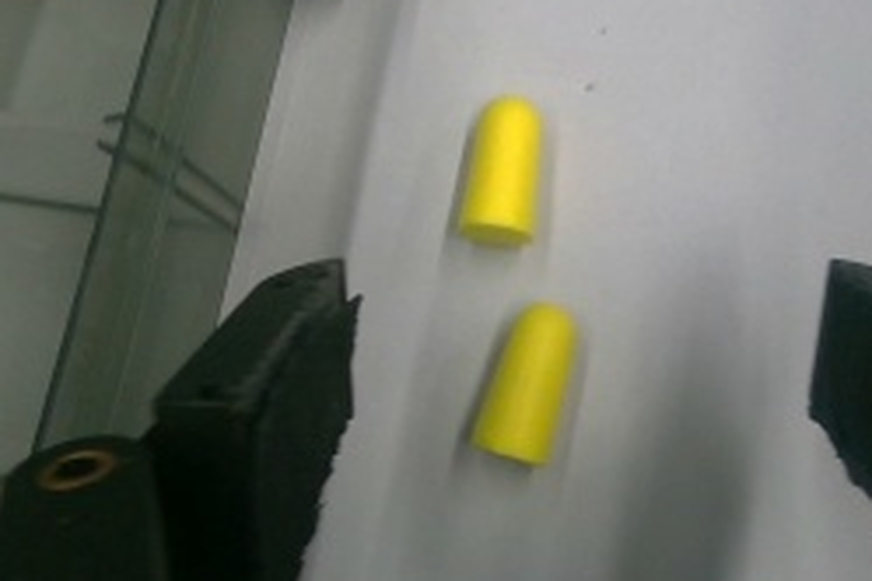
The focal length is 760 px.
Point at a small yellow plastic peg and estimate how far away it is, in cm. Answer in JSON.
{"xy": [520, 414], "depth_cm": 11.4}
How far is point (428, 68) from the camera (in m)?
0.139
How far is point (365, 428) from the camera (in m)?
0.126
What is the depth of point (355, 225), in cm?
13.3
